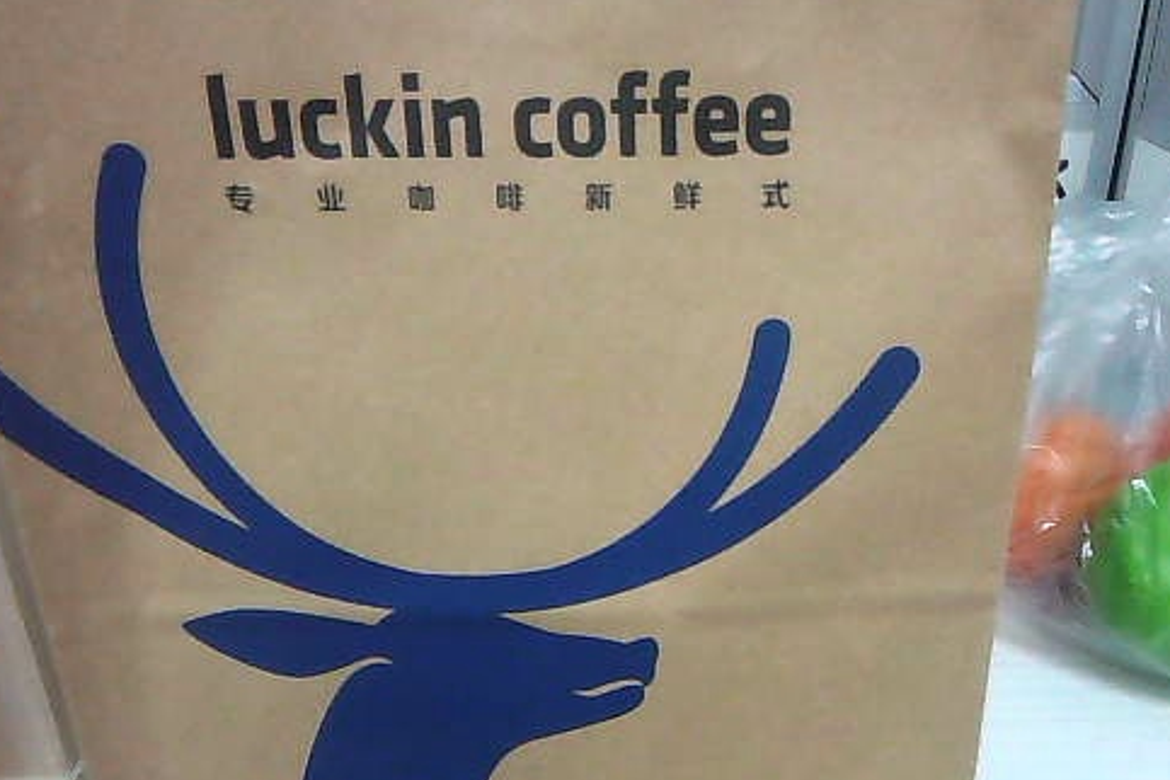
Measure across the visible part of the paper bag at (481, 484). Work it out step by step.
Physical size ~ 20.4 cm
Edges: (6, 484), (1008, 484)
Size in the image = 1008 - 6 = 1002 px
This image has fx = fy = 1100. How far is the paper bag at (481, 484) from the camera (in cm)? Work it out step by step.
Distance from the camera = focal length * physical size / size in the image = 1100 * 20.4 / 1002 = 22.4 cm
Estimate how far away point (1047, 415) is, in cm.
42.7
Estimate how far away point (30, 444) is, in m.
0.216
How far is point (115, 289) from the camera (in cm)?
20.5
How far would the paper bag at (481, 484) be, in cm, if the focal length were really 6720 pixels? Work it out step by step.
Distance from the camera = focal length * physical size / size in the image = 6720 * 20.4 / 1002 = 136.8 cm
